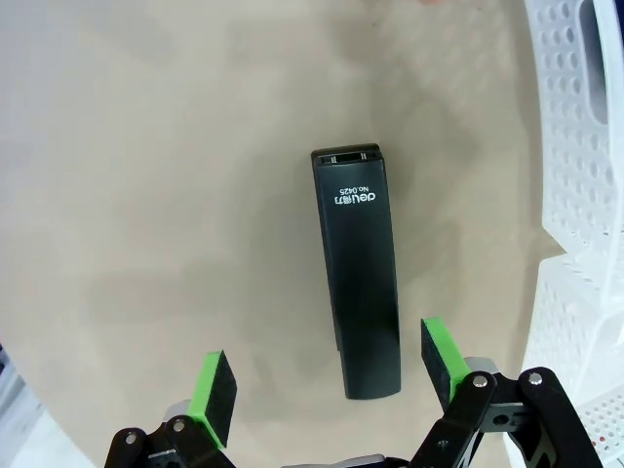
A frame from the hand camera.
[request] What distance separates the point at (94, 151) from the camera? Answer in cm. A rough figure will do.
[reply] 16 cm
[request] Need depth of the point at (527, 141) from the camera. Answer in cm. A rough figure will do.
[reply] 18 cm
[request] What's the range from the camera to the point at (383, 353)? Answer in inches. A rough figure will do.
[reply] 7 in
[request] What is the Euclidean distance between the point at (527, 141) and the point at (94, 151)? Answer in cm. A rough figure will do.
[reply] 24 cm
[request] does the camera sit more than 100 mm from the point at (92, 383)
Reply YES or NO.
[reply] YES
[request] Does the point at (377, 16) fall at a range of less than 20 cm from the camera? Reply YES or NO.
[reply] YES
